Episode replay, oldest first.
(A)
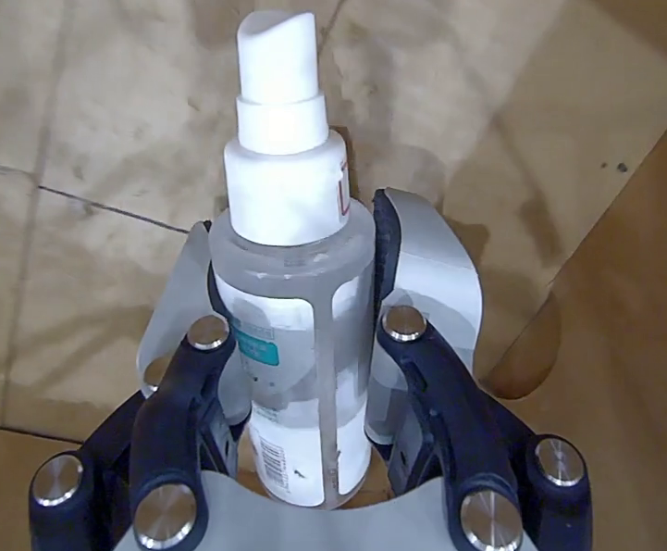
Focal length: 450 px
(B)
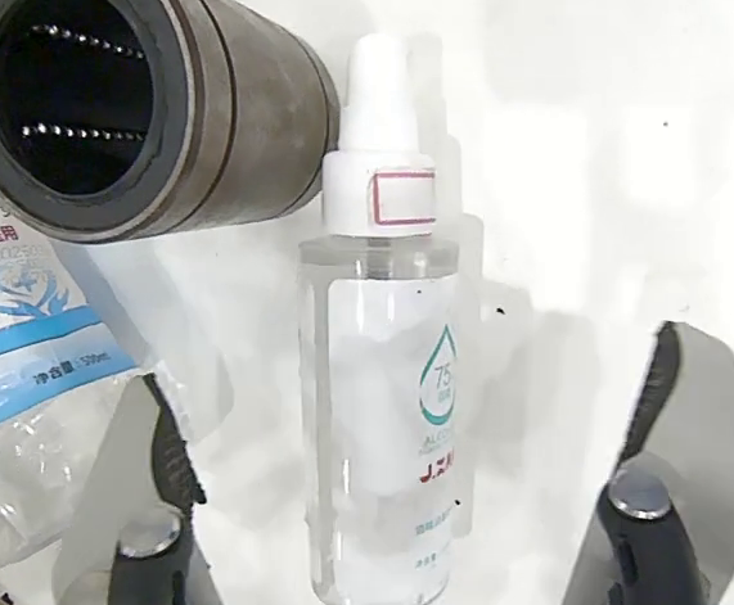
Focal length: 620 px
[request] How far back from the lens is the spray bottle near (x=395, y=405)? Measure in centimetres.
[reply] 12.6 cm.
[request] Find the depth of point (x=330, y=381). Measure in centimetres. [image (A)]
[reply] 11.1 cm.
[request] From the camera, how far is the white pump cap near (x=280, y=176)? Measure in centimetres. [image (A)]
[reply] 8.8 cm.
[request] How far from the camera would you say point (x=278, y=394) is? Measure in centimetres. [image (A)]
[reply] 11.1 cm.
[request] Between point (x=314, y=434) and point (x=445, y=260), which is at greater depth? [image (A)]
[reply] Point (x=314, y=434).
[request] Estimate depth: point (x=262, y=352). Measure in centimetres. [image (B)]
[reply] 18.9 cm.
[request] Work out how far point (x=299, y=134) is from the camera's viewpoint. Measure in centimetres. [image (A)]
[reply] 8.7 cm.
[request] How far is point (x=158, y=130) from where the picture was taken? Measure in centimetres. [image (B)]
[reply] 10.9 cm.
